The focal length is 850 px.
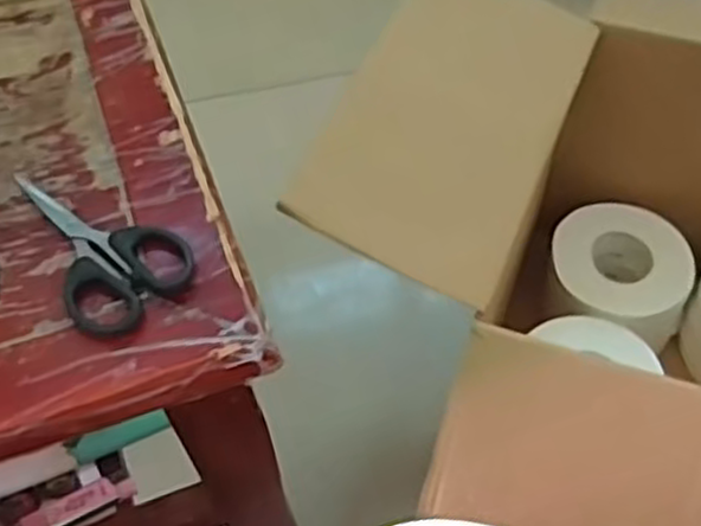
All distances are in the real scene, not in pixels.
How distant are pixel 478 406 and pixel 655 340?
0.347 metres

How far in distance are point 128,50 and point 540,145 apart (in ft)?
0.979

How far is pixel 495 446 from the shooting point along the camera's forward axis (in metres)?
0.534

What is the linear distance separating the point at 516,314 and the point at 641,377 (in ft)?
1.133

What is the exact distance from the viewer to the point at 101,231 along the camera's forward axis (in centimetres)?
45.0

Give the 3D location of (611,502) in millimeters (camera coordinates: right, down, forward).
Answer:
(159, 146, 516)

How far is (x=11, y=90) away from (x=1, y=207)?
0.095 metres

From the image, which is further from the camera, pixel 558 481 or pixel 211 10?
pixel 211 10

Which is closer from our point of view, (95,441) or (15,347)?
(15,347)

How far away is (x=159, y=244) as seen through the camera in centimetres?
44.4

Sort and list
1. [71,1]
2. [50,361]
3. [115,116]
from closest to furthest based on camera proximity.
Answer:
[50,361] < [115,116] < [71,1]

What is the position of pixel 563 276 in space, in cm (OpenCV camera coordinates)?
(19.6, 1.3, 78.1)

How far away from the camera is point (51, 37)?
1.816 feet

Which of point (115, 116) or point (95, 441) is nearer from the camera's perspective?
point (115, 116)

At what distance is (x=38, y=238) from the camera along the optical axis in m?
0.456

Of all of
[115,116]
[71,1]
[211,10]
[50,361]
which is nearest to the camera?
[50,361]

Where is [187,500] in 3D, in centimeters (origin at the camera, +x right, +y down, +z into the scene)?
(-11.3, 16.5, 58.9)

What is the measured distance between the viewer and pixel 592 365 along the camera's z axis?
525mm

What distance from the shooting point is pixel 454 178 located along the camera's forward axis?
1.945ft

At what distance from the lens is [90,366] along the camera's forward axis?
0.410 metres

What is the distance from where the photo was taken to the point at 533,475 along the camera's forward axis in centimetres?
52.9

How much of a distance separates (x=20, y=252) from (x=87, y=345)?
0.075 m

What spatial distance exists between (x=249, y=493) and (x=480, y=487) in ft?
0.529
